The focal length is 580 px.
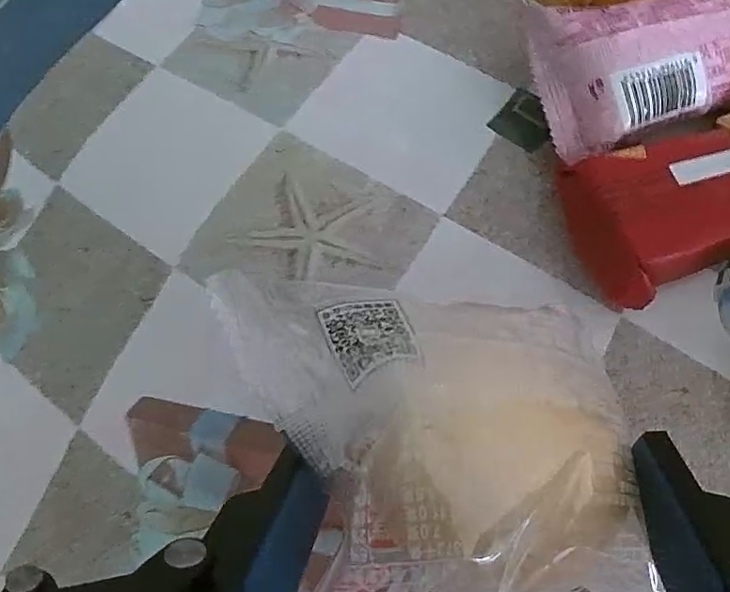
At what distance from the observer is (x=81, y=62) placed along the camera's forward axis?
0.702 feet

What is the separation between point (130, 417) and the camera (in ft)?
0.549

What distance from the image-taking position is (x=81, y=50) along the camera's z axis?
216 mm

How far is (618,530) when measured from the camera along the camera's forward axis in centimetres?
8.7

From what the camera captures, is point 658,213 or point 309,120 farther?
point 309,120

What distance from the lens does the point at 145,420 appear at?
0.167 m

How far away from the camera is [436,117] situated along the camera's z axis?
0.645 ft

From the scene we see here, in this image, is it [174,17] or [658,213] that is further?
[174,17]

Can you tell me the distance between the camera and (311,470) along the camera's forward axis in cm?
10.1

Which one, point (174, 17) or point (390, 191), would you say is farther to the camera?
point (174, 17)

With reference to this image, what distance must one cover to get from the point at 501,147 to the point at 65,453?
0.179 metres

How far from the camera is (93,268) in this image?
184 millimetres

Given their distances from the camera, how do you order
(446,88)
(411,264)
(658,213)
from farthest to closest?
(446,88), (411,264), (658,213)

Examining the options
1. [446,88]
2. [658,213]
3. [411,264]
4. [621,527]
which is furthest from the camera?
[446,88]

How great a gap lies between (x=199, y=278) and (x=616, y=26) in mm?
157

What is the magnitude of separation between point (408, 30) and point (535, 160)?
7.5cm

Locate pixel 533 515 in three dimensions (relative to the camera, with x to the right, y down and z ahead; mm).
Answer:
(27, 37, 88)

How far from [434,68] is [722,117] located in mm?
109

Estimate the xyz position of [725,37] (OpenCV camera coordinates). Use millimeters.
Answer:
(126, -96, 164)

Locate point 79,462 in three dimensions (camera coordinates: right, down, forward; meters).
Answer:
(-0.093, 0.052, 0.164)

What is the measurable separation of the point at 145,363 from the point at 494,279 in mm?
113

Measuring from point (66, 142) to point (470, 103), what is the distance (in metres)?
0.157

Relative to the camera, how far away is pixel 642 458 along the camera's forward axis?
91 millimetres
